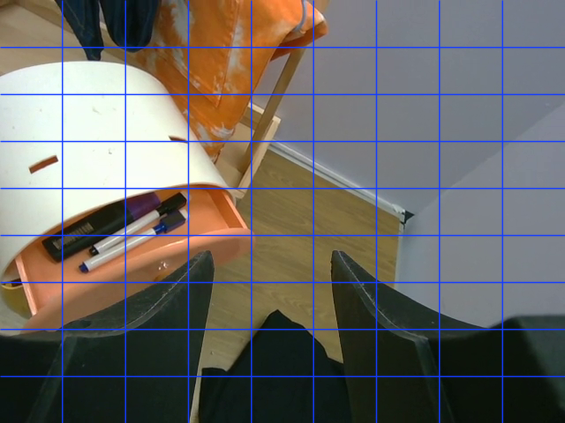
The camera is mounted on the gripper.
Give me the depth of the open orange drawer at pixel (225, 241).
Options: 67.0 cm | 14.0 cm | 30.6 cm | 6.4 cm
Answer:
30.6 cm
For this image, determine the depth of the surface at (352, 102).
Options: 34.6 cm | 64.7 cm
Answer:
64.7 cm
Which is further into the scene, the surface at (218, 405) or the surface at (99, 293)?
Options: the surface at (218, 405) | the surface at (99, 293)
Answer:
the surface at (218, 405)
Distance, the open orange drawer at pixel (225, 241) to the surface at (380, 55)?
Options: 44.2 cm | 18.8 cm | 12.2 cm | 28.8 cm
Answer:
44.2 cm
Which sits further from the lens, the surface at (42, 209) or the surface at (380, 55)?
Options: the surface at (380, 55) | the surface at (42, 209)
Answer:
the surface at (380, 55)
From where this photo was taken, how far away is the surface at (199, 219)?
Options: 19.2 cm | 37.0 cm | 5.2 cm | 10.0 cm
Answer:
37.0 cm
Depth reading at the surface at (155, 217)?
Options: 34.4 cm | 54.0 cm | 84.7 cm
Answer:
34.4 cm
